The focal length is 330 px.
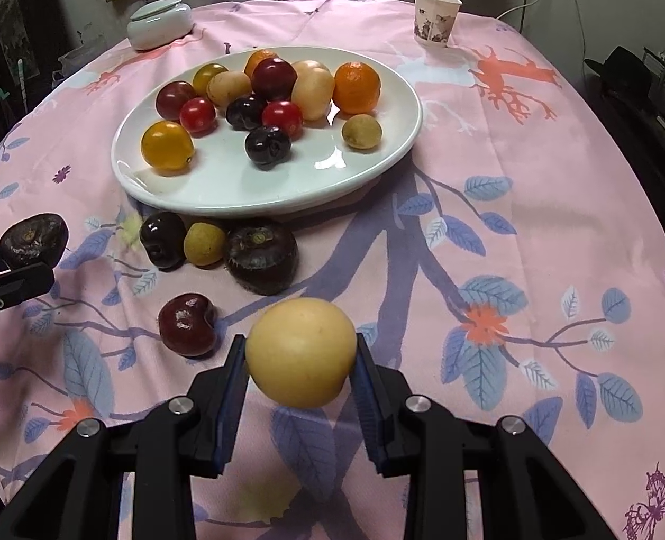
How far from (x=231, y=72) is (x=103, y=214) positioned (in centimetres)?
16.2

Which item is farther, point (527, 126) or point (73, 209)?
point (527, 126)

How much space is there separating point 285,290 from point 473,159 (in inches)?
7.09

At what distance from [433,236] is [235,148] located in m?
0.162

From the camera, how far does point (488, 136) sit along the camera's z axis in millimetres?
254

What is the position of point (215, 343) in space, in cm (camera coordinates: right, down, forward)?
(-5.7, 3.7, 15.1)

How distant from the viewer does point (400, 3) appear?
0.510m

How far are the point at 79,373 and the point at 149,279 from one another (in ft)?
0.244

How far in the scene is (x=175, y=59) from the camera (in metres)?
0.362

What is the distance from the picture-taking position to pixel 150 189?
0.654 feet

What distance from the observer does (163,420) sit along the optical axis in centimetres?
6.6

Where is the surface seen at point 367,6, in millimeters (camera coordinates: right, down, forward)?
(86, -527, 494)

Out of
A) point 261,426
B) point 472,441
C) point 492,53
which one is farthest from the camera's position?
point 492,53

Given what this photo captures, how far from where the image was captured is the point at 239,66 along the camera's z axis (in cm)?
29.1

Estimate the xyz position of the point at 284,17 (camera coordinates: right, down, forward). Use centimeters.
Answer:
(-7.5, -46.3, 45.9)

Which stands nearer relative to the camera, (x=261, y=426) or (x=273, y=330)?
(x=273, y=330)

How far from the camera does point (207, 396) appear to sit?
82mm

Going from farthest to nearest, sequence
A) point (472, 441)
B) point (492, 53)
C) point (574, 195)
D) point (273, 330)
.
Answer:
point (492, 53) > point (574, 195) > point (273, 330) > point (472, 441)

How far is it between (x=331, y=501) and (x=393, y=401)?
7.3 cm

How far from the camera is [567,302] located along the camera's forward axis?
161 mm

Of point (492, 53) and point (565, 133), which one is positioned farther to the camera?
point (492, 53)

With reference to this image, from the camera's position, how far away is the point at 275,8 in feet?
1.634

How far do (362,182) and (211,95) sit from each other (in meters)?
0.167
